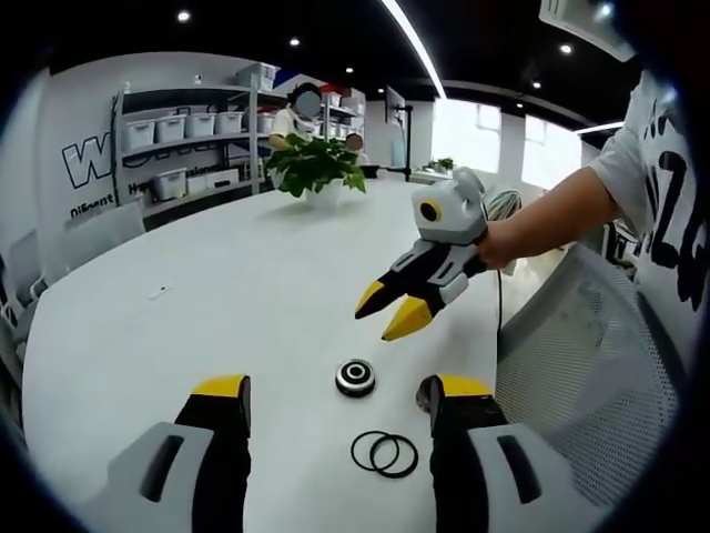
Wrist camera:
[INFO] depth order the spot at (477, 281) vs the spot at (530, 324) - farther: The spot at (477, 281).
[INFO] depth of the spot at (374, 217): 81 centimeters.
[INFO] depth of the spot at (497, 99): 332 centimeters.
